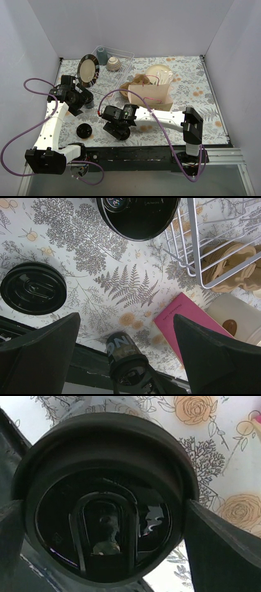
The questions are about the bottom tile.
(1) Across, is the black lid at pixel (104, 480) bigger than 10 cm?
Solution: No
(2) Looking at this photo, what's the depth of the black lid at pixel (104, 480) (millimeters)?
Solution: 133 mm
